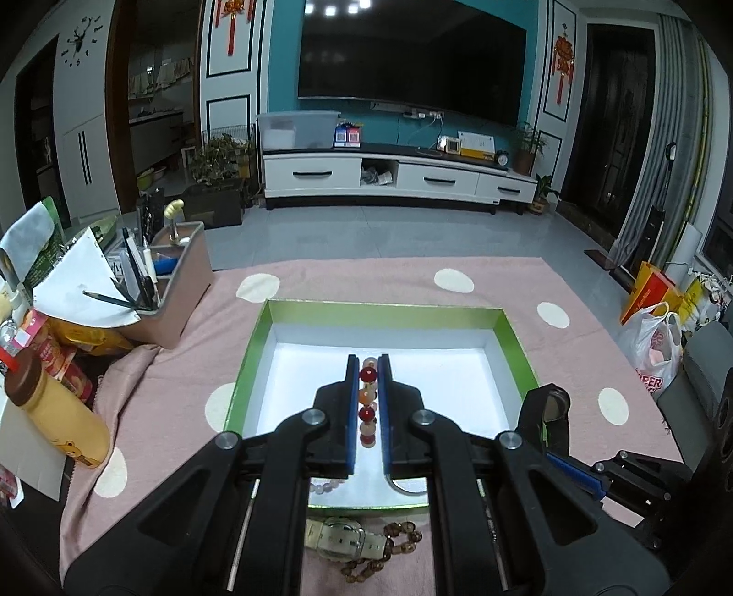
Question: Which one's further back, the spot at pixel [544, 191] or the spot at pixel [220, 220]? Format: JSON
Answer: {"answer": "spot at pixel [544, 191]"}

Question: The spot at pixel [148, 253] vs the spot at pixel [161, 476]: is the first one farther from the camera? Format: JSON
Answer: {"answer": true}

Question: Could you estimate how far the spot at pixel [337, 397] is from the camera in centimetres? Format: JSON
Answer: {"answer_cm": 9}

